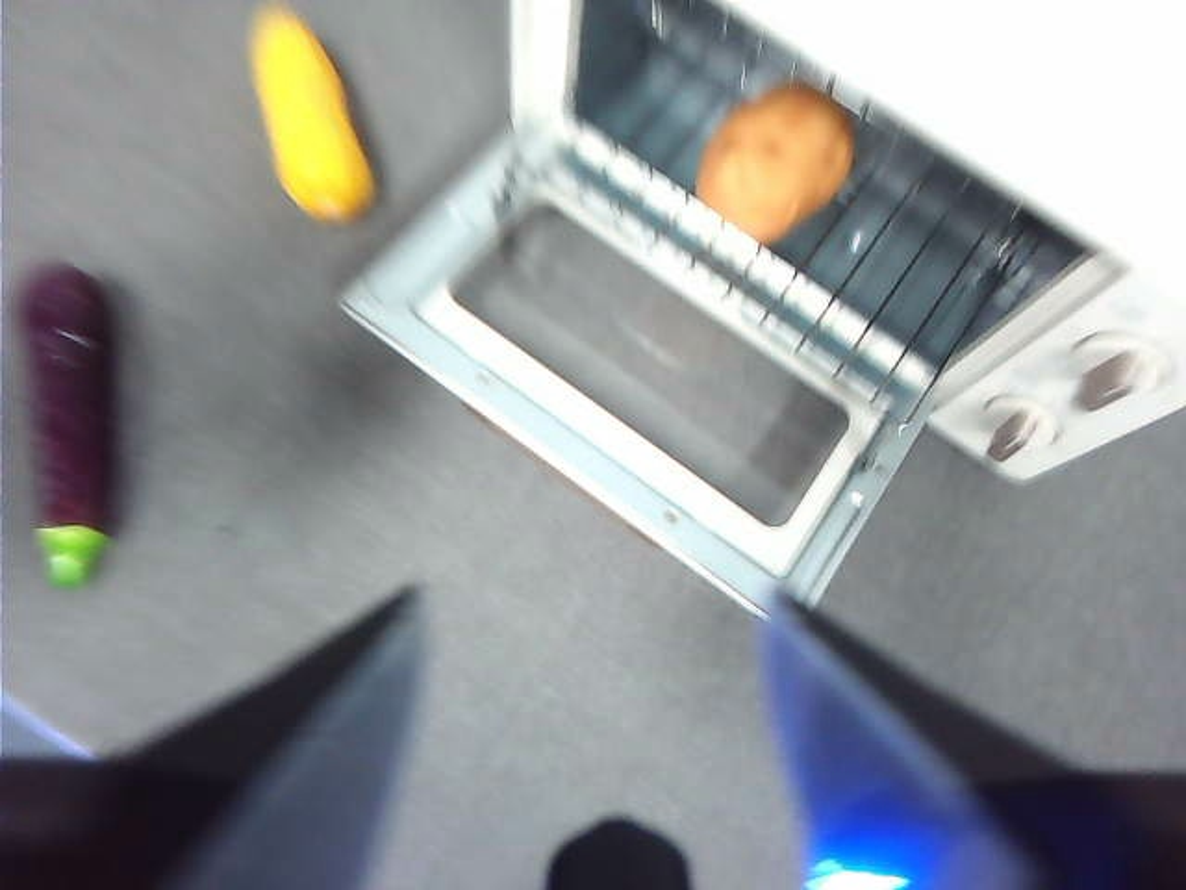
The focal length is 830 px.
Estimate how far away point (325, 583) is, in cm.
44.4
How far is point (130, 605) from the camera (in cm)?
42.8
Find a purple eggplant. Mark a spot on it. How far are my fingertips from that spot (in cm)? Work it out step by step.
Where the fingertips would meet: pixel (607, 603), depth ≈ 13.4 cm
Purple eggplant: pixel (69, 418), depth ≈ 41.9 cm
Forward = object depth - fingertip depth = 41.9 - 13.4 = 28.5 cm
Right of the fingertips ≈ -26.9 cm
Down from the fingertips ≈ -3.8 cm
Distance = √(forward² + right² + down²) = √(28.5² + (-26.9)² + (-3.8)²) = 39.4 cm
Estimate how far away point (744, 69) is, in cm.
52.6
